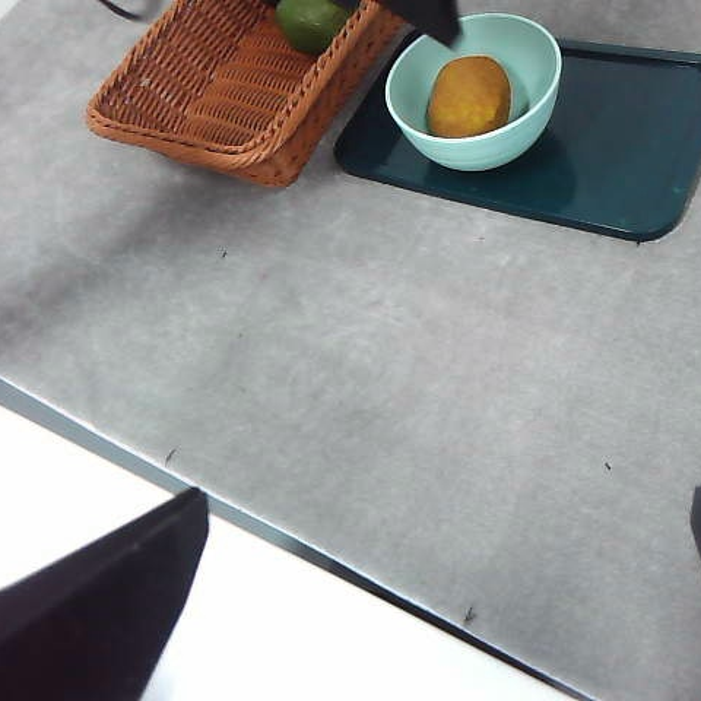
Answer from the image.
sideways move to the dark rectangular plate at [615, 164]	11.3 centimeters to the right
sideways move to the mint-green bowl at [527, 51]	5.5 centimeters to the right
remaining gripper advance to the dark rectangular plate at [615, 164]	36.2 centimeters
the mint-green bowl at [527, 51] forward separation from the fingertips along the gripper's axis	40.9 centimeters
